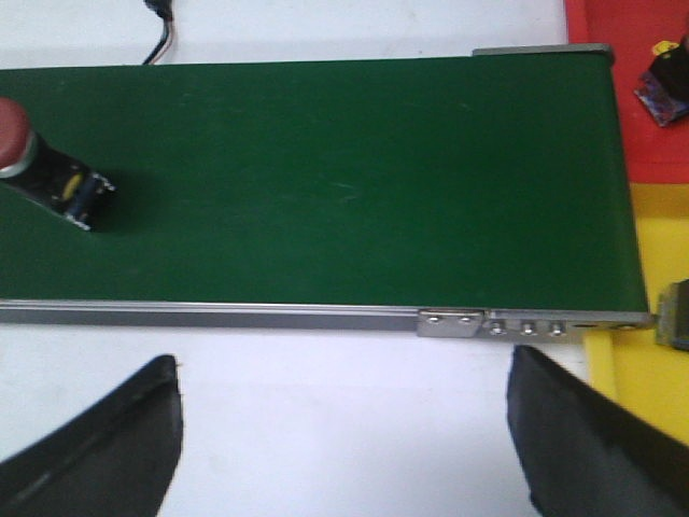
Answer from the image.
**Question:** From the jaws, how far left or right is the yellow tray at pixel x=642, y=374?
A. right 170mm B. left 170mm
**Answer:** A

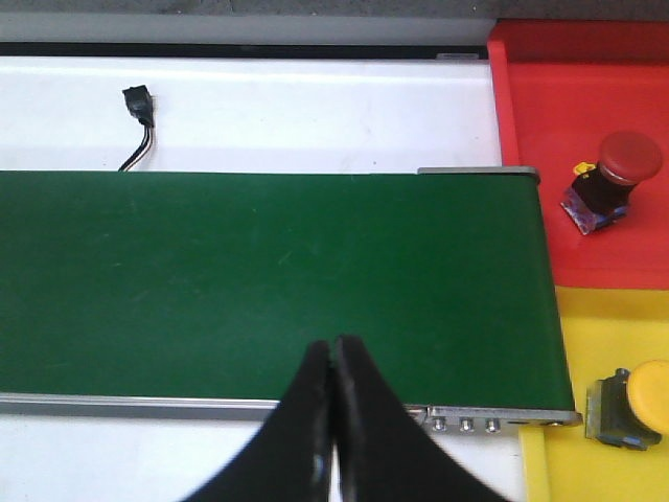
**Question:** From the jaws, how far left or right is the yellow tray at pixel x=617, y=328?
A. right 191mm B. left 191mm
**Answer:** A

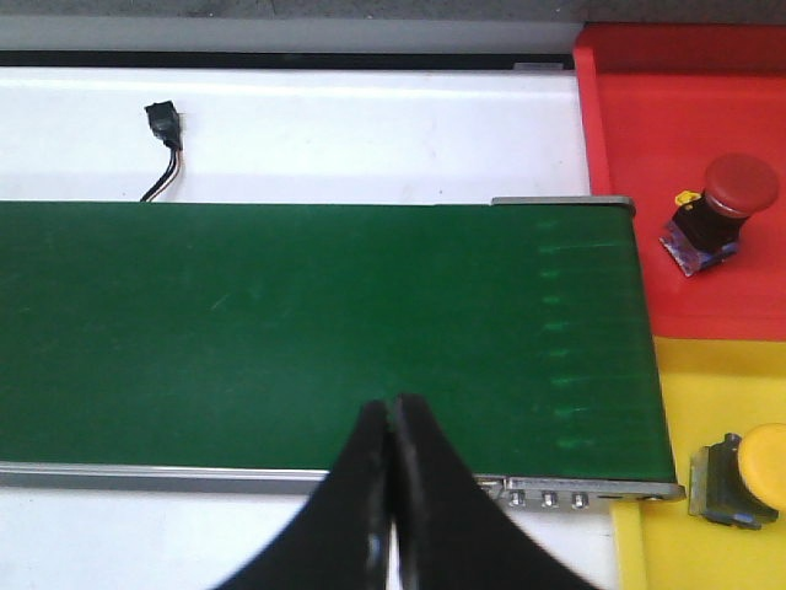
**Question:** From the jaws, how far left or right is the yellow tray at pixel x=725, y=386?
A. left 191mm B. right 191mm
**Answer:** B

